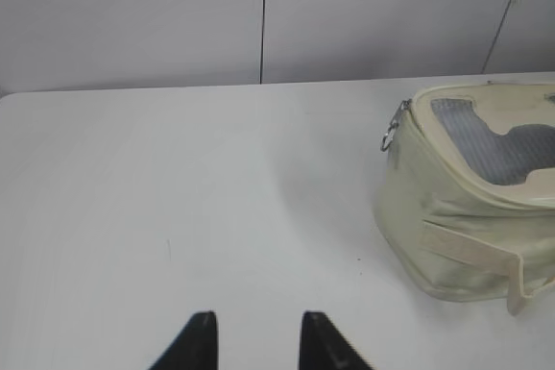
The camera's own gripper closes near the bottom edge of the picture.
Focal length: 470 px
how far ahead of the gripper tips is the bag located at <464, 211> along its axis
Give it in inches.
approx. 10.0in
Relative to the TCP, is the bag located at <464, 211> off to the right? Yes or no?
yes
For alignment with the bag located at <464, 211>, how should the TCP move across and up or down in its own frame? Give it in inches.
6.6in right and 2.2in down
